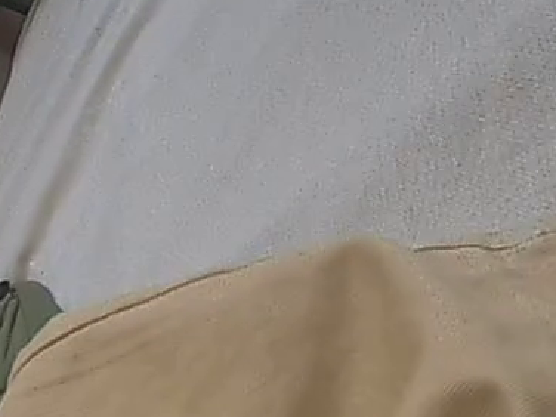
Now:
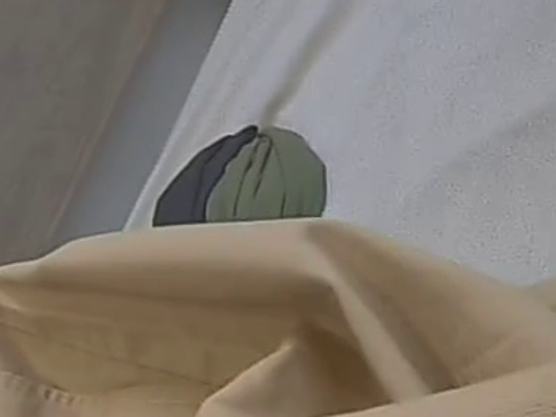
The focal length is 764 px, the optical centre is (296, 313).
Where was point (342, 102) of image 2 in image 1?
[76, 255]
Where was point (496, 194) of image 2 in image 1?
hidden
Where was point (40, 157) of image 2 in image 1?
out of view
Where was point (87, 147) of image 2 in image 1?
out of view
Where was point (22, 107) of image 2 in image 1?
out of view
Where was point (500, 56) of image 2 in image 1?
[188, 215]
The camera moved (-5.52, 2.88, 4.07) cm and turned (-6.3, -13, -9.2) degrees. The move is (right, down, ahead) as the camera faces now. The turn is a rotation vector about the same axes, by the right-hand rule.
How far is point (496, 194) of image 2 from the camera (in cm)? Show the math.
Same point in image 1: hidden, so can't triangulate
Depth by eye ~ 32.6 cm
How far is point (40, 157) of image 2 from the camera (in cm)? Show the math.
Same point in image 1: out of view, so can't triangulate
Depth by eye ~ 105.3 cm
